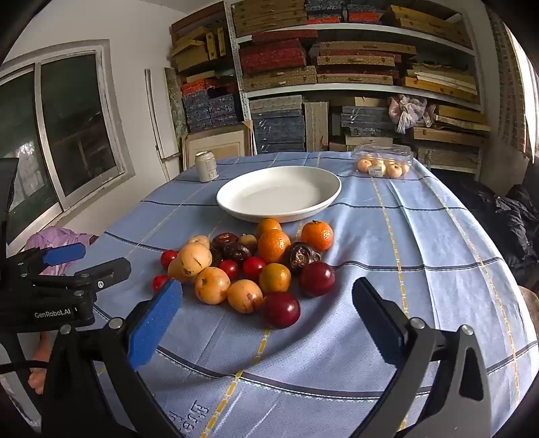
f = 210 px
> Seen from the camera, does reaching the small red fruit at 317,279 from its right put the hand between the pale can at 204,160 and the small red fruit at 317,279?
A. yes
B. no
B. no
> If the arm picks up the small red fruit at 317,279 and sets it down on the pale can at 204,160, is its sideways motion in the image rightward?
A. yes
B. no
B. no
